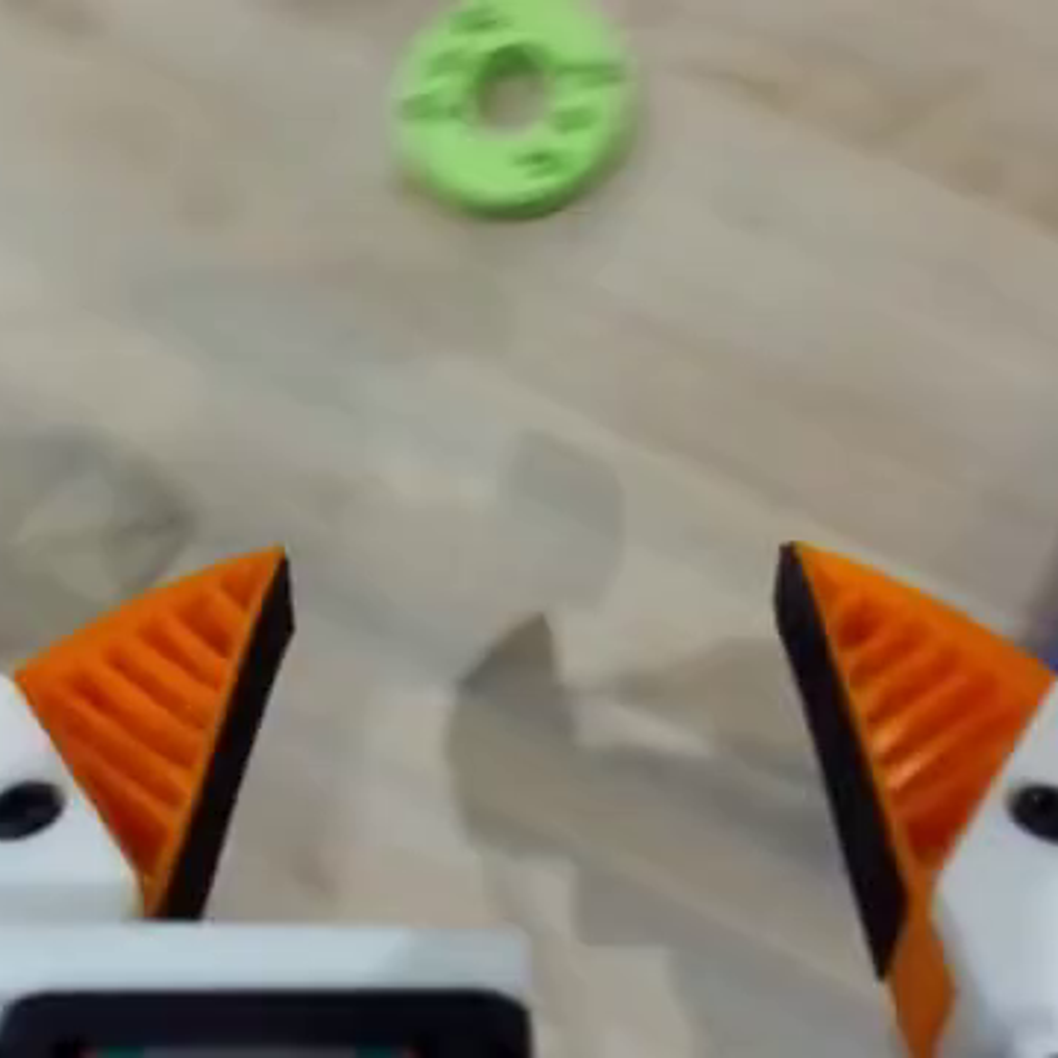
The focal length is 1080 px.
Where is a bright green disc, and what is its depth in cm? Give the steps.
Location: (501, 171)
Edge pixels: (398, 108), (630, 108)
Apparent size = 630 - 398 = 232 px
Actual size ≈ 9.0 cm
Depth = focal length × actual size / apparent size = 1080 × 9.0 / 232 = 41.9 cm
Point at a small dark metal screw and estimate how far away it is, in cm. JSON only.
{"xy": [1047, 812], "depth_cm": 12.1}
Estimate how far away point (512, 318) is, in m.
0.428
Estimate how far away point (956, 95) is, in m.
0.417
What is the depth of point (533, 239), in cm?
43.0
